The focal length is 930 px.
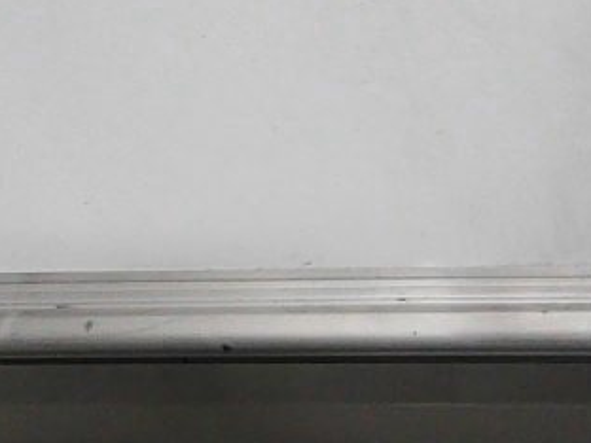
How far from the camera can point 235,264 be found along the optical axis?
0.232 m

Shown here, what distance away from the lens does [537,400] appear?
226 millimetres

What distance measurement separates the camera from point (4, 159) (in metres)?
0.238

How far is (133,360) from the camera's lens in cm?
22.4

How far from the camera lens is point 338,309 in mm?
228

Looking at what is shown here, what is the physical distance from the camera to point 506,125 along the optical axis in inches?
9.03

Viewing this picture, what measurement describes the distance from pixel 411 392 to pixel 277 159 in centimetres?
6.6

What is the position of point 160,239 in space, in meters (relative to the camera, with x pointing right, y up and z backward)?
(-0.034, -0.005, -0.233)

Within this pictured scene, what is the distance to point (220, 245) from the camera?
9.14 inches

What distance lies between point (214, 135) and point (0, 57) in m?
0.059

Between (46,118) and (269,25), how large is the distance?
0.201 ft

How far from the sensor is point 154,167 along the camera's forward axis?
0.235 m

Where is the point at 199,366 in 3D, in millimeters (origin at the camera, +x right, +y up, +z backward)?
(-23, -35, -222)

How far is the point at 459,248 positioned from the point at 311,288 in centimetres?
3.7

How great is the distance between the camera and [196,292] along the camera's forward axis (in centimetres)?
23.2

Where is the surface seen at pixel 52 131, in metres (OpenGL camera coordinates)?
(-0.062, 0.023, -0.237)

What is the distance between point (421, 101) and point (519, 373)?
70 mm

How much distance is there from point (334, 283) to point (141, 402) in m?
0.057
